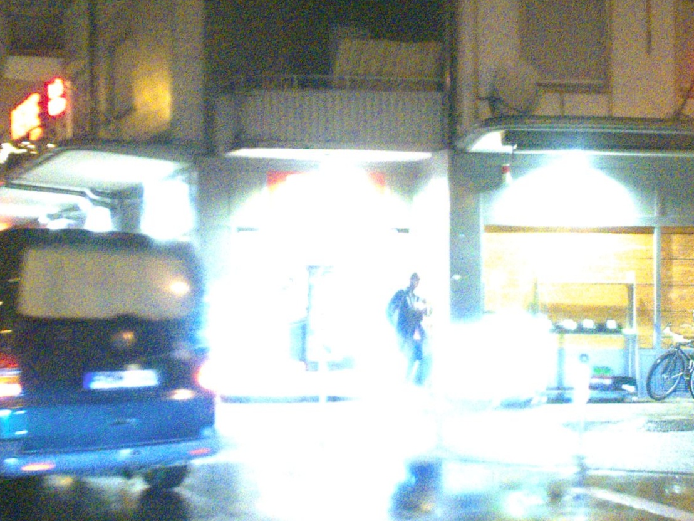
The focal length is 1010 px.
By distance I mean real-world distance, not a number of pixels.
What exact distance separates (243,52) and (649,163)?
21.1ft

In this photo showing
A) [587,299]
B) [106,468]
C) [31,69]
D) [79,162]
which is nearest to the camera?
[106,468]

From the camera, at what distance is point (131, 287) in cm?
721

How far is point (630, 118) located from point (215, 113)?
628 cm

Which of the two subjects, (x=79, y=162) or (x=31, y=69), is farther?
(x=31, y=69)

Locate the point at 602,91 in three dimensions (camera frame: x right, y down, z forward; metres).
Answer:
(3.82, -2.42, 15.02)

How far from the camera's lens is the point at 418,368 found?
14000 mm

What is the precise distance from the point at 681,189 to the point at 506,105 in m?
2.89

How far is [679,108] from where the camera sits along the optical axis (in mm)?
14482

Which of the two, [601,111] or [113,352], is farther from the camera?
[601,111]

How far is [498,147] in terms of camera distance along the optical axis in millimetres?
14473

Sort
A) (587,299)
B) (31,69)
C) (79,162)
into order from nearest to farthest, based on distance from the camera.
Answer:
(587,299) < (79,162) < (31,69)

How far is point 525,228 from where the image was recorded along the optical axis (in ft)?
48.3

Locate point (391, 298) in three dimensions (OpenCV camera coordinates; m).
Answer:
(0.61, 0.50, 13.93)

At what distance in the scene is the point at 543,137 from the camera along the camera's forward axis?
514 inches

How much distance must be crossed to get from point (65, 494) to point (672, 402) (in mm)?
9914

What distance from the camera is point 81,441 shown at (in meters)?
6.79

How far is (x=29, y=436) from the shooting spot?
21.4ft

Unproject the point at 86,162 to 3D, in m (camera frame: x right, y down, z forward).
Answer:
(-4.04, -1.45, 15.98)

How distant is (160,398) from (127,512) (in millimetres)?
764

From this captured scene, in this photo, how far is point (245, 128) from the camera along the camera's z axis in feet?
48.8

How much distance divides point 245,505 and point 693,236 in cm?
773
